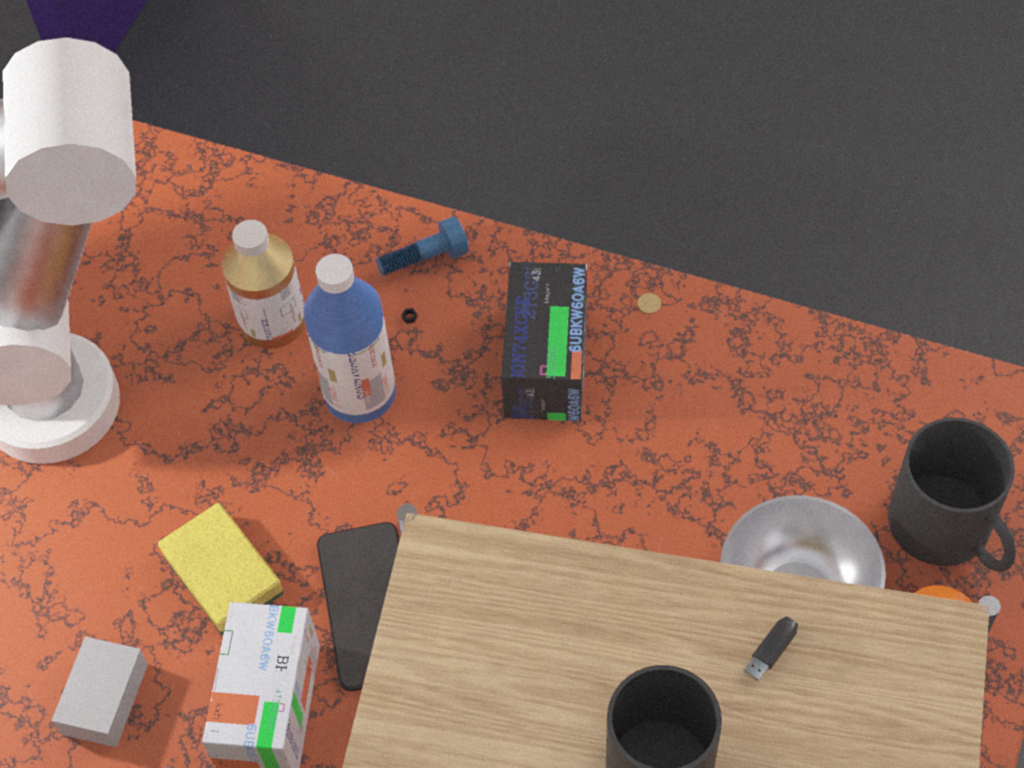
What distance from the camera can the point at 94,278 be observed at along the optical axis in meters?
1.704

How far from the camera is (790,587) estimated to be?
1216mm

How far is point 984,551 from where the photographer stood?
1492 millimetres

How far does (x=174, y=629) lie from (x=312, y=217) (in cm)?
43.7

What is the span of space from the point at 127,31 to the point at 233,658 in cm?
154.4

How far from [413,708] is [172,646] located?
1.282 feet

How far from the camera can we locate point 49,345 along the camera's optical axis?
147.3cm

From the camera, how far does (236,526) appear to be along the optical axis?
1.533 metres

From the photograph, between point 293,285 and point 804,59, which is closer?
point 293,285

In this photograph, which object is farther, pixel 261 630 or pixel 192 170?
pixel 192 170

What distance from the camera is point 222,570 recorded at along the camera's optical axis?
151.1cm

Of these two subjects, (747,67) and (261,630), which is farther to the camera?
(747,67)

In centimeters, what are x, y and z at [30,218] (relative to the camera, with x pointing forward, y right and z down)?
(135.4, -36.3, -12.5)

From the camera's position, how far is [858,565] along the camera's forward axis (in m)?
1.497

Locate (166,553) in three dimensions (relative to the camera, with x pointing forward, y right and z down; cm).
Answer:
(152.2, -29.2, 14.3)

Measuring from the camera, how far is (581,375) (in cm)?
154.6

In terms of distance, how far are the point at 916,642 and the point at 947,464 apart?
376mm
